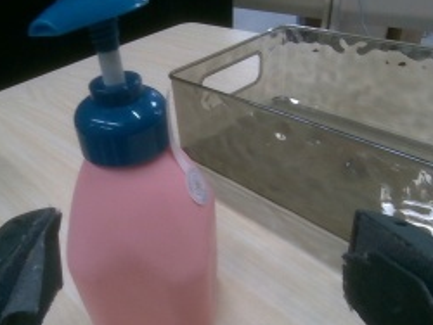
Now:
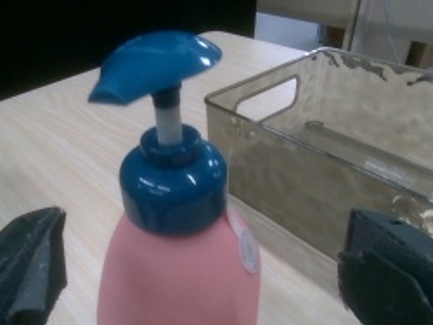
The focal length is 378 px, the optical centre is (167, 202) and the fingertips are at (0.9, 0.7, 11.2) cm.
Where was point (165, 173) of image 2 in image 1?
[112, 110]
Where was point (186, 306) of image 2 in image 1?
[140, 233]
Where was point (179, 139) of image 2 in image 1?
[122, 80]
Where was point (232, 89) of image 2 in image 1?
[197, 64]
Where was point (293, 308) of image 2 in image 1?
[256, 257]
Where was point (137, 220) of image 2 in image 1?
[93, 157]
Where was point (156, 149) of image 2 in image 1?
[103, 90]
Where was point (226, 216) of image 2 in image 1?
[171, 152]
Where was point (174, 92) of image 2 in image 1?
[113, 35]
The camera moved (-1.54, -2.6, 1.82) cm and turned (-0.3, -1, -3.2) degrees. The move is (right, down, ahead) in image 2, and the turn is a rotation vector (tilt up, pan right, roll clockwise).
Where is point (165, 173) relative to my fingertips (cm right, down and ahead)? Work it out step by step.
Same point in image 1: (112, 110)
Lens distortion: small
With the camera's turn undone = (112, 110) rotated by (0.3, 1, 3.2) degrees = (124, 105)
Shift in y = 105 - 173 = -68 px
Pixels from centre = 105 - 202 = -97 px
Depth = (focal length * move down - pixels from centre * move ahead) / shift = (378 * (-2.6) - (-97) * 1.82) / (-68) = (-982.8 - (-176.54)) / (-68) = -806.26 / (-68) = 11.9 cm
Right of the camera = (x - centre x) * depth / focal length = (165 - 167) * 11.9 / 378 = -0.1 cm
Down from the camera = (y - centre y) * depth / focal length = (173 - 202) * 11.9 / 378 = -0.9 cm
From the fingertips = (right, down, depth) - fingertips = (-0.1, -0.9, 11.9) - (0.9, 0.7, 11.2) = (-1.0, -1.6, 0.7) cm
Between the fingers? maybe
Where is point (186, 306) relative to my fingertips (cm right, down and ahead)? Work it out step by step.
Same point in image 1: (140, 233)
Lens distortion: small
With the camera's turn undone = (140, 233) rotated by (0.3, 1, 3.2) degrees = (145, 230)
Shift in y = 230 - 306 = -76 px
Pixels from centre = 230 - 202 = 28 px
Depth = (focal length * move down - pixels from centre * move ahead) / shift = (378 * (-2.6) - 28 * 1.82) / (-76) = (-982.8 - 50.96) / (-76) = -1033.76 / (-76) = 13.6 cm
Right of the camera = (x - centre x) * depth / focal length = (186 - 167) * 13.6 / 378 = 0.7 cm
Down from the camera = (y - centre y) * depth / focal length = (306 - 202) * 13.6 / 378 = 3.7 cm
From the fingertips = (right, down, depth) - fingertips = (0.7, 3.7, 13.6) - (0.9, 0.7, 11.2) = (-0.2, 3.0, 2.4) cm
Between the fingers? no
